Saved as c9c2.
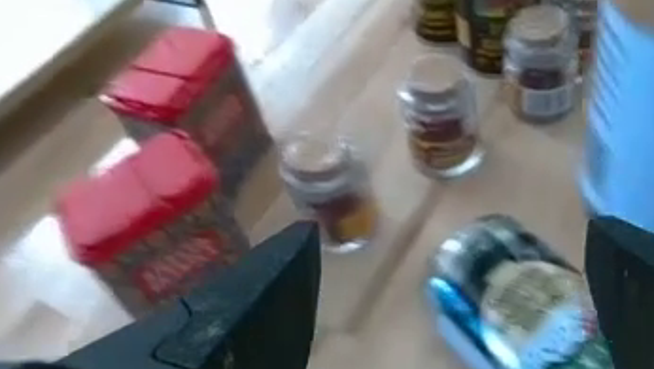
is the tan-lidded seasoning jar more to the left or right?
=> right
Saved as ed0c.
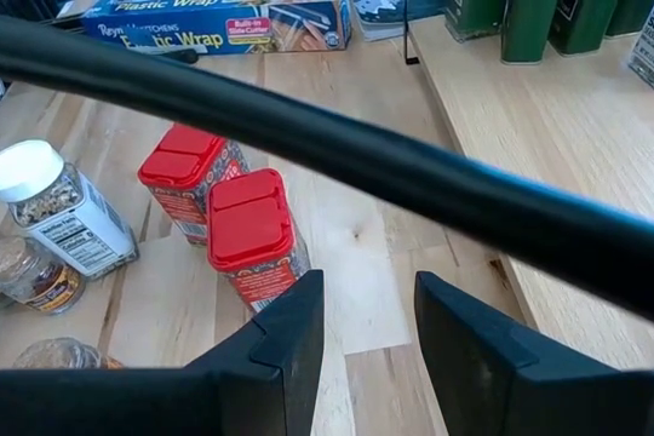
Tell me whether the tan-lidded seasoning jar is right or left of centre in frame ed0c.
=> left
